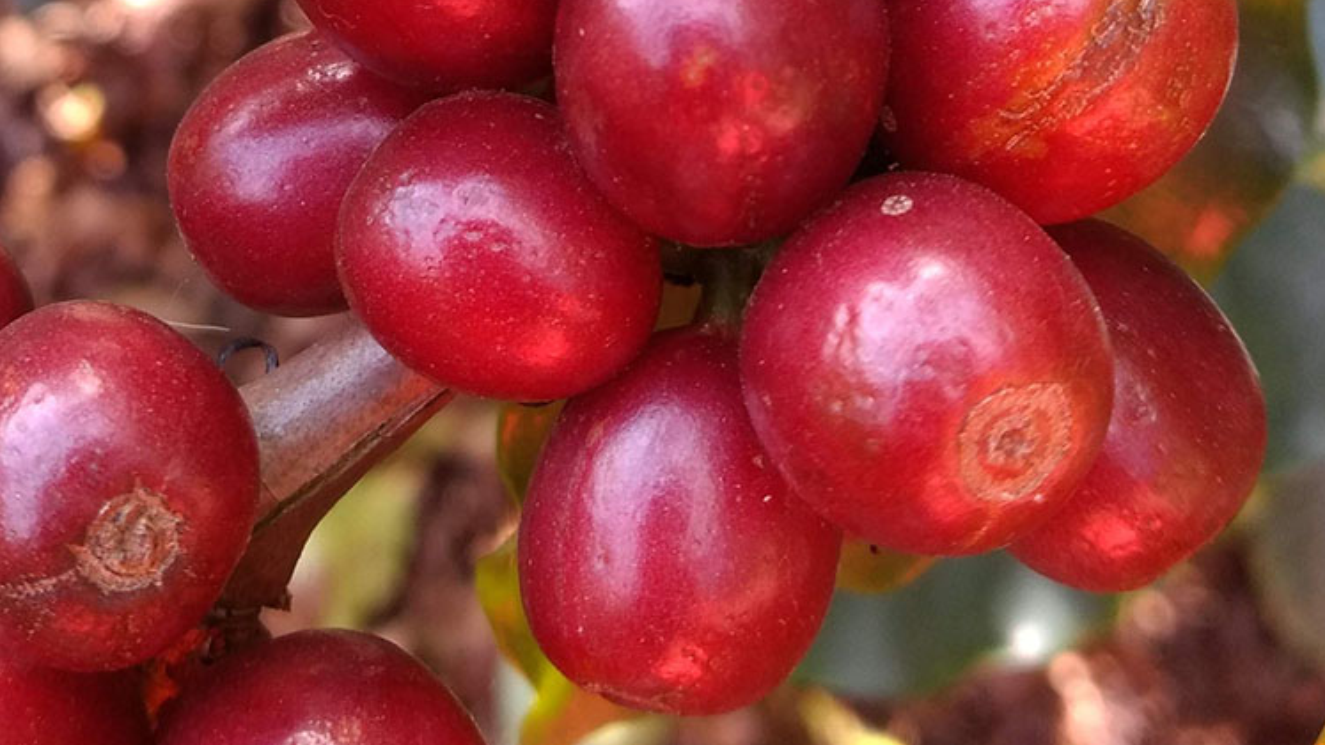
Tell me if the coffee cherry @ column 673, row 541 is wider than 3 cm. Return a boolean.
false
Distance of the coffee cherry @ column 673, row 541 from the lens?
Its depth is about 8.6 cm.
